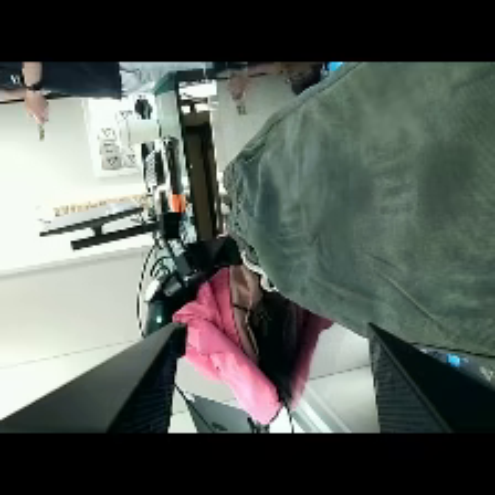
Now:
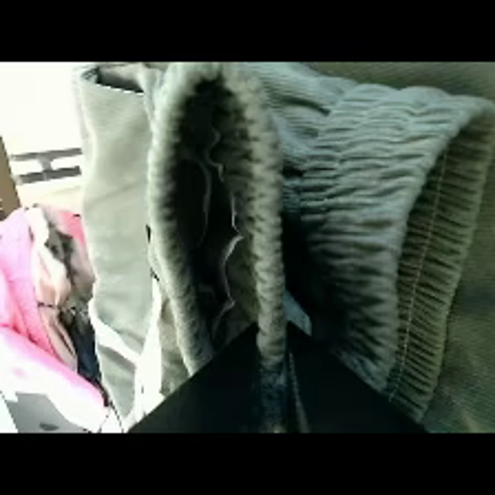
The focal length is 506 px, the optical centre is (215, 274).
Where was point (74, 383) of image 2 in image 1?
[249, 373]
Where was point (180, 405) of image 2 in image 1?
on the gripper
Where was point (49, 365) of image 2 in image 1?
[231, 356]
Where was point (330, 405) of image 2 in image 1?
on the gripper
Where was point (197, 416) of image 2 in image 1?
on the gripper
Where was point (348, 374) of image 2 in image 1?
on the gripper
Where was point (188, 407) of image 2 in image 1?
on the gripper
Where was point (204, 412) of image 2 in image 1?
on the gripper
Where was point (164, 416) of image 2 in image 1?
on the gripper
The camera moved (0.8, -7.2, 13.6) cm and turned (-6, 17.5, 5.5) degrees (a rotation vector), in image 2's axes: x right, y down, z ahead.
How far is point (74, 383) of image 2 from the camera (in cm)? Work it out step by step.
Same point in image 1: (249, 373)
Lens distortion: small
Corrected for the turn = (249, 373) rotated by (6, -17.5, -5.5) degrees = (100, 324)
Parallax in y = 324 - 383 = -59 px
Pixels from centre = 324 - 274 = 50 px
Depth = (focal length * move down - pixels from centre * move ahead) / parallax = (506 * (-7.2) - 50 * 13.6) / (-59) = (-3643.2 - 680) / (-59) = -4323.2 / (-59) = 73.3 cm
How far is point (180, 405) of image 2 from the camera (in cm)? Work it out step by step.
Same point in image 1: it moves with the camera, so can't triangulate
Depth by eye ~ 10.8 cm
